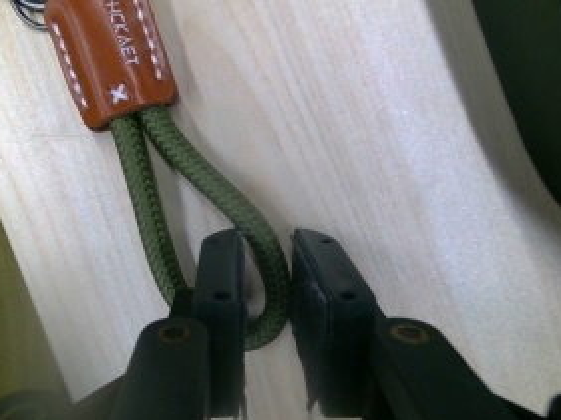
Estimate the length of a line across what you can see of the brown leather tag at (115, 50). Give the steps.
Real size ≈ 2.6 cm
Edges: (61, 69), (157, 37)
Apparent size = √((157 - 61)² + (69 - 37)²) = 101 px
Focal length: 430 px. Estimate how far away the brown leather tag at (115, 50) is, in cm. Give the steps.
Depth = focal length × real size / apparent size = 430 × 2.6 / 101 = 11.1 cm
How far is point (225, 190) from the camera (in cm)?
10.8
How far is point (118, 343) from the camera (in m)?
0.120
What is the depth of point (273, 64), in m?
0.106
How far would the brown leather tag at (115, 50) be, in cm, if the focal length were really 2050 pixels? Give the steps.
Depth = focal length × real size / apparent size = 2050 × 2.6 / 101 = 52.8 cm
